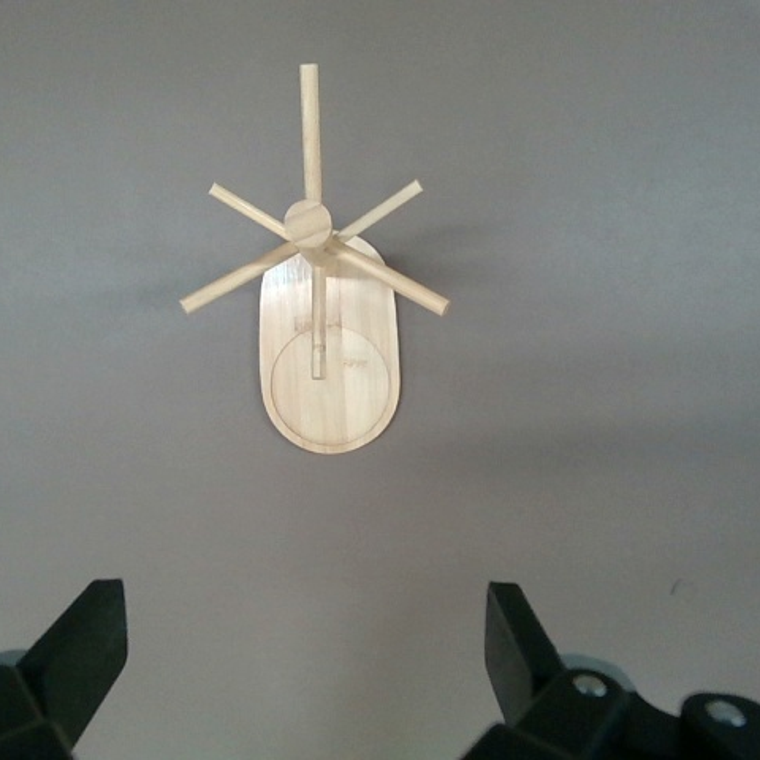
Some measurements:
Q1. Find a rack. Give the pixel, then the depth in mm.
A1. [322, 357], 454 mm

